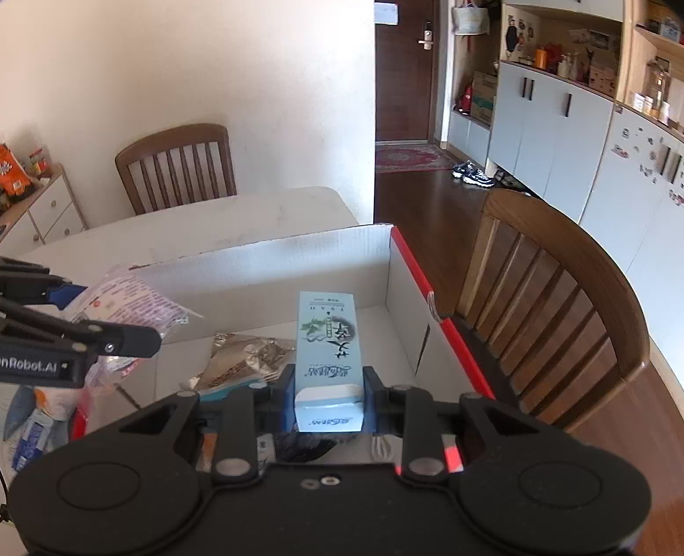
**What distance separates the surface at (264,161) from the camera? Tell me briefly.**
Along the camera's viewing axis, the surface at (264,161) is 47.5 inches out.

**What distance separates the surface at (225,137) from the camera? Tell me briefly.**
Along the camera's viewing axis, the surface at (225,137) is 40.3 inches out.

**What distance separates the surface at (215,92) from the camera? Tell me briefly.**
Along the camera's viewing axis, the surface at (215,92) is 38.8 inches out.

**What distance separates the surface at (271,427) from the camera? Tell me briefly.**
Along the camera's viewing axis, the surface at (271,427) is 3.7 inches out.

**What distance separates the surface at (140,207) from the camera? Tell me briefly.**
Along the camera's viewing axis, the surface at (140,207) is 43.6 inches out.

**What distance separates the surface at (466,307) from the camera? Tell me briefly.**
Along the camera's viewing axis, the surface at (466,307) is 30.3 inches out.

